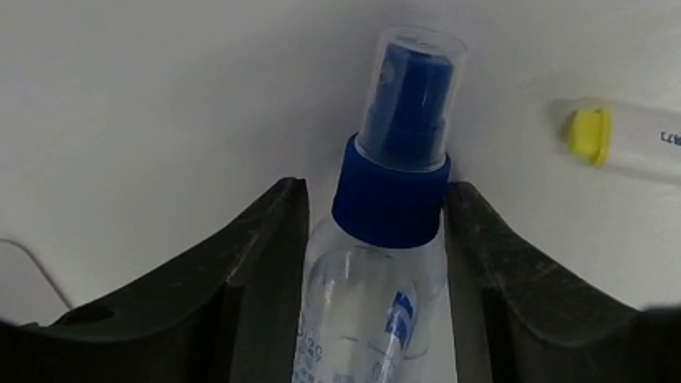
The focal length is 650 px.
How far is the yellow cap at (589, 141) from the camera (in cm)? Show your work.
True span ≈ 1.1 cm
Opposite edges: (589, 110), (589, 163)
Apparent span = 163 - 110 = 53 px
Depth = focal length × true span / apparent span = 650 × 1.1 / 53 = 13.5 cm
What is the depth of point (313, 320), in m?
0.142
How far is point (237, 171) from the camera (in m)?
0.158
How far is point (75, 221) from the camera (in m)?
0.173
